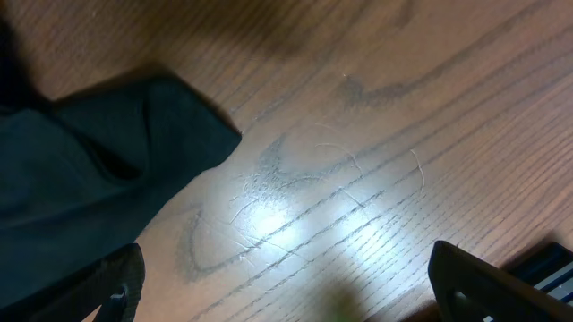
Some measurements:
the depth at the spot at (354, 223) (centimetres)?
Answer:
21.1 cm, roughly.
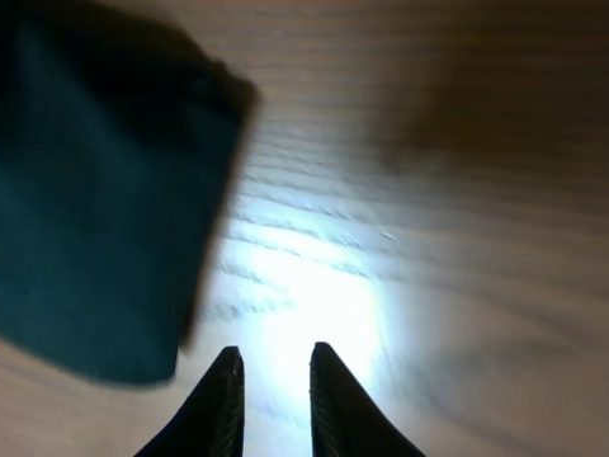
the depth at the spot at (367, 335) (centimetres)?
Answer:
15.7 cm, roughly.
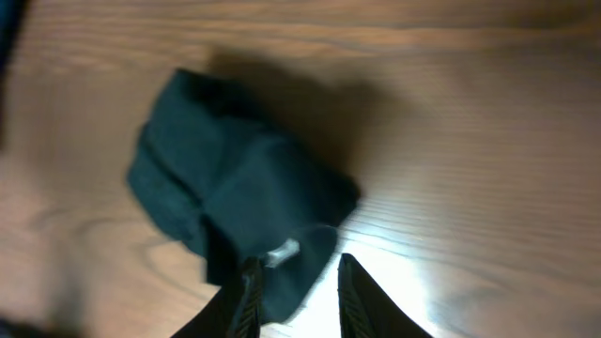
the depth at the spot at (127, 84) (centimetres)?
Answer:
35.4 cm, roughly.
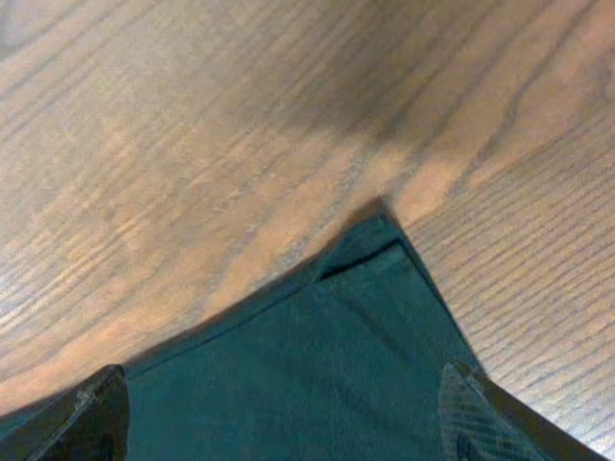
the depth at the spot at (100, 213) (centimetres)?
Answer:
28.1 cm, roughly.
